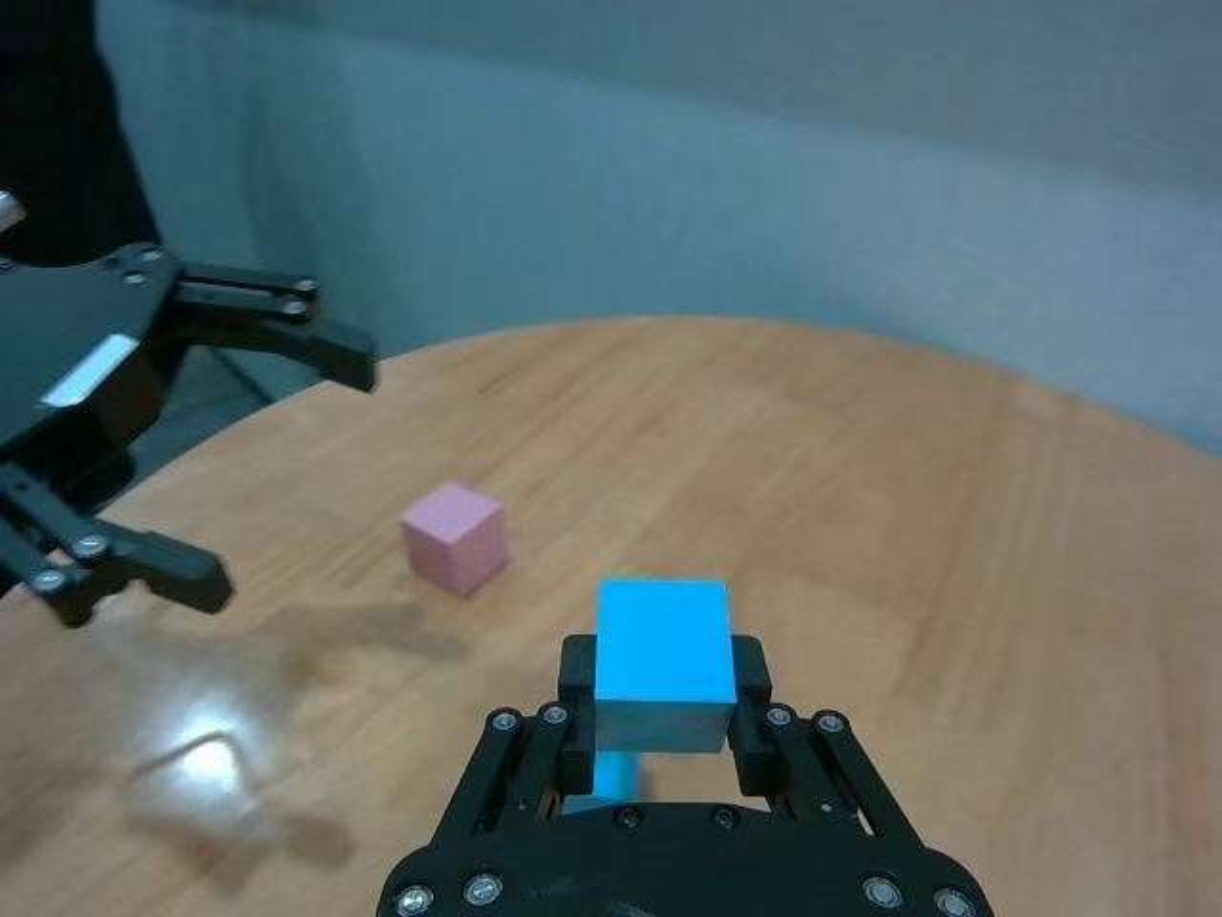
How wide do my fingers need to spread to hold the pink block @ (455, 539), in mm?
The pink block @ (455, 539): about 44 mm.
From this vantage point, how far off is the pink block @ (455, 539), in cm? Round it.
Somewhere near 30 cm.
